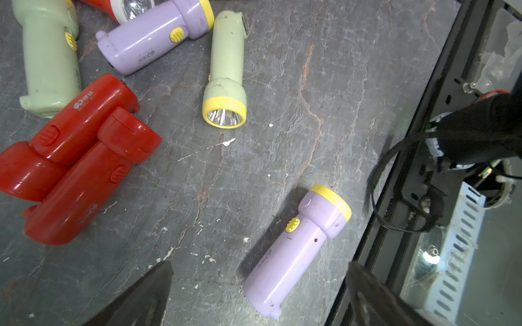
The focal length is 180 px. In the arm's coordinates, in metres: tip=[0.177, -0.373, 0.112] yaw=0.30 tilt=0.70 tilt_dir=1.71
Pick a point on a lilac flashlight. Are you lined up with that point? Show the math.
Lilac flashlight: at (323, 216)
Where the gripper would land if lowered straight down: (245, 237)
Offset right in the picture ≈ 0.069 m
Offset up in the picture ≈ 0.021 m
Picture right, in the arm's axes = (cos(yaw), sin(yaw)) = (cos(0.30), sin(0.30)) = (0.955, 0.296)
Picture up, in the arm's axes = (-sin(yaw), cos(yaw)) = (-0.296, 0.955)
Move = offset right × picture right + offset up × picture up = 0.069 × (0.955, 0.296) + 0.021 × (-0.296, 0.955) = (0.060, 0.040) m
New position = tip + move = (0.177, -0.373) + (0.060, 0.040) = (0.237, -0.333) m
Length of the move = √(0.060² + 0.040²) = 0.072 m
Lined up (within 0.02 m)? 0.072 ≥ 0.02, so no
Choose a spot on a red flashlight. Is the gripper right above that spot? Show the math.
Red flashlight: at (57, 220)
Where the gripper would land if lowered straight down: (245, 237)
Offset right in the picture ≈ -0.156 m
Offset up in the picture ≈ 0.020 m
Picture right, in the arm's axes = (cos(yaw), sin(yaw)) = (cos(0.30), sin(0.30)) = (0.955, 0.296)
Picture up, in the arm's axes = (-sin(yaw), cos(yaw)) = (-0.296, 0.955)
Move = offset right × picture right + offset up × picture up = -0.156 × (0.955, 0.296) + 0.020 × (-0.296, 0.955) = (-0.155, -0.027) m
New position = tip + move = (0.177, -0.373) + (-0.155, -0.027) = (0.022, -0.400) m
Length of the move = √((-0.155)² + (-0.027)²) = 0.157 m
Lined up (within 0.02 m)? 0.157 ≥ 0.02, so no
